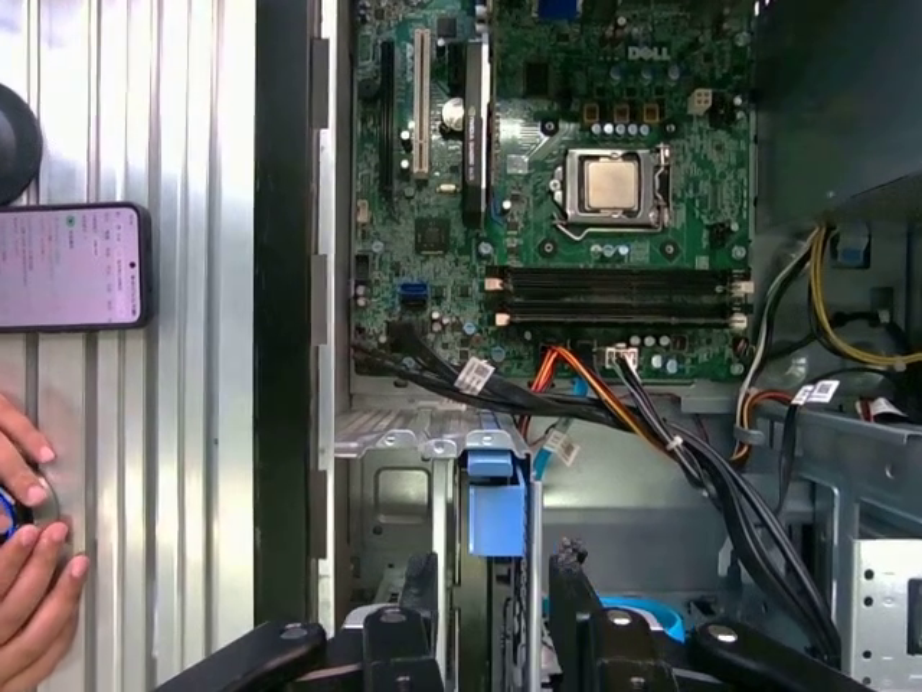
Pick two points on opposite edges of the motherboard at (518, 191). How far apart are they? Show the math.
True size: about 24.3 cm
Endpoints: (356, 191), (749, 191)
Apparent size = 749 - 356 = 393 px
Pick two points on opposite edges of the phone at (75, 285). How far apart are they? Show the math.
True size: about 7.9 cm
Endpoints: (74, 206), (76, 331)
Apparent size = sqrt((76 - 74)^2 + (331 - 206)^2) = 125 px
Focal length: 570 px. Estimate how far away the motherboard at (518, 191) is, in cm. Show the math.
Depth = focal length * true size / apparent size = 570 * 24.3 / 393 = 35.2 cm
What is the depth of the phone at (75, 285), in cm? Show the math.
Depth = focal length * true size / apparent size = 570 * 7.9 / 125 = 36.0 cm
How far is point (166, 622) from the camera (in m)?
0.374
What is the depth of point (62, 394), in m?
0.369
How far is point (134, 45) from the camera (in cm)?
36.5
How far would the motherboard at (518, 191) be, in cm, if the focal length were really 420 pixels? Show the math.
Depth = focal length * true size / apparent size = 420 * 24.3 / 393 = 26.0 cm
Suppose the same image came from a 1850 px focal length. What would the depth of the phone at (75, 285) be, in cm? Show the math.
Depth = focal length * true size / apparent size = 1850 * 7.9 / 125 = 116.9 cm
